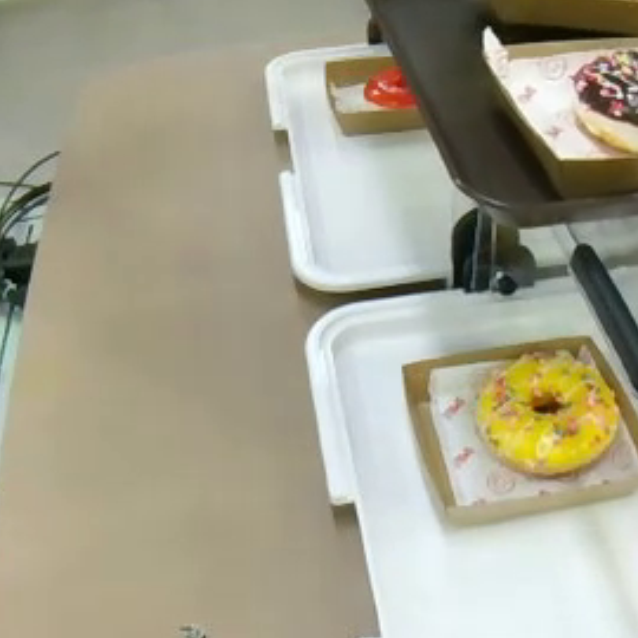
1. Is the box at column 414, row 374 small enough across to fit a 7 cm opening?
No
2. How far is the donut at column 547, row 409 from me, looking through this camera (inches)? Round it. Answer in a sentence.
The estimated depth of the donut at column 547, row 409 from the camera is 22 in.
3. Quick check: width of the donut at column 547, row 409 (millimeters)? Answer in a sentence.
The real width of the donut at column 547, row 409 is roughly 92 mm.
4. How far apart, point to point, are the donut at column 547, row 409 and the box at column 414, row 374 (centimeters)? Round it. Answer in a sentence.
The Euclidean distance from the donut at column 547, row 409 to the box at column 414, row 374 measures 10 cm.
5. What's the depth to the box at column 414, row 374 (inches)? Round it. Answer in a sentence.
Measured from the camera, the box at column 414, row 374 is 23 in away.
